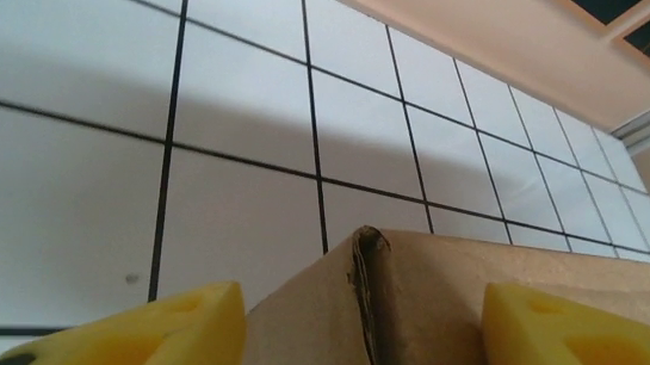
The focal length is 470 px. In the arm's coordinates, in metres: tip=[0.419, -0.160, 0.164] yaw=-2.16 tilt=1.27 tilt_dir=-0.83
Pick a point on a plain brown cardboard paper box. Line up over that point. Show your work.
Plain brown cardboard paper box: at (406, 364)
Where the gripper would land: (361, 305)
Gap right in the picture ≈ 0.002 m
Gap up in the picture ≈ -0.013 m
Picture right, in the arm's axes = (cos(yaw), sin(yaw)) = (cos(-2.16), sin(-2.16)) = (-0.556, -0.831)
Picture up, in the arm's axes = (-sin(yaw), cos(yaw)) = (0.831, -0.556)
Move = gap right × picture right + gap up × picture up = 0.002 × (-0.556, -0.831) + (-0.013) × (0.831, -0.556) = (-0.012, 0.006) m
Target = tip + move = (0.419, -0.160) + (-0.012, 0.006) = (0.407, -0.154) m
Distance to move = √((-0.012)² + 0.006²) = 0.013 m
Already lined up (within 0.02 m)? 0.013 < 0.02, so yes
